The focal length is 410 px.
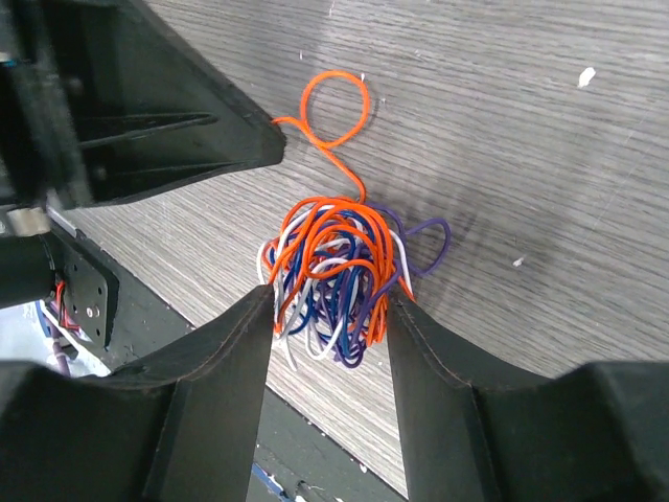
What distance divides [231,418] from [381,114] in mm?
125

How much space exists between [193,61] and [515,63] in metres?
0.106

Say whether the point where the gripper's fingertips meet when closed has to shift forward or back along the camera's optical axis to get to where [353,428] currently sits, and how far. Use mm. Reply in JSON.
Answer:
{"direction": "forward", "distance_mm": 54}

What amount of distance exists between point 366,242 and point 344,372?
0.080 metres

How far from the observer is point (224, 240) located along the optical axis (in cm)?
23.5

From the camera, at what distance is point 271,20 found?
18.7cm

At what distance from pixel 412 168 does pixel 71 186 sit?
0.391 feet

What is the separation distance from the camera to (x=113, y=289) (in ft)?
1.032

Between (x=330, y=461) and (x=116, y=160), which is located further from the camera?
(x=330, y=461)

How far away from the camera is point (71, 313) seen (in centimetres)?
35.8

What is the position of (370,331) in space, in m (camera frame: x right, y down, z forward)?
(0.014, 0.032, 0.161)

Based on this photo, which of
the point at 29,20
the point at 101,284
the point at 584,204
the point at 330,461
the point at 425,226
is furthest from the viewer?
the point at 101,284

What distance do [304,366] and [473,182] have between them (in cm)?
12.7

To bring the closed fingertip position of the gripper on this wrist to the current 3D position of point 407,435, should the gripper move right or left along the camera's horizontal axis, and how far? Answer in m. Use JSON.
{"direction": "right", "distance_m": 0.022}

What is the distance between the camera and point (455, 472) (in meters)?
0.069

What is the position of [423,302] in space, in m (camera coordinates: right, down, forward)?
(0.036, 0.021, 0.169)

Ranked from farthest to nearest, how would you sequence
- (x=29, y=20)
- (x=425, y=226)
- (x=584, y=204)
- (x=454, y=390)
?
(x=425, y=226)
(x=584, y=204)
(x=29, y=20)
(x=454, y=390)

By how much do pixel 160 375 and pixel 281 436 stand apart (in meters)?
0.188

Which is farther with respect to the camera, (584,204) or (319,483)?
(319,483)

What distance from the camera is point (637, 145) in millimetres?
119

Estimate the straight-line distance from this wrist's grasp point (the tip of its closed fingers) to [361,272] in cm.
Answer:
1.6

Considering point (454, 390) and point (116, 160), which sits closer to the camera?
point (454, 390)

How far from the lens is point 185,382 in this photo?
0.216 feet

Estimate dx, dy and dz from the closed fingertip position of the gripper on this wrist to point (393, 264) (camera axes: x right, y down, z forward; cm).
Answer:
(2.4, -1.3, 0.6)

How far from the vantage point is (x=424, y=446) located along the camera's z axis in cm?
8.7

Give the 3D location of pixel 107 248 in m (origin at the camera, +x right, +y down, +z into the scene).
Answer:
(-0.179, -0.002, 0.317)

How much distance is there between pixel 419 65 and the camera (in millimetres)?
152
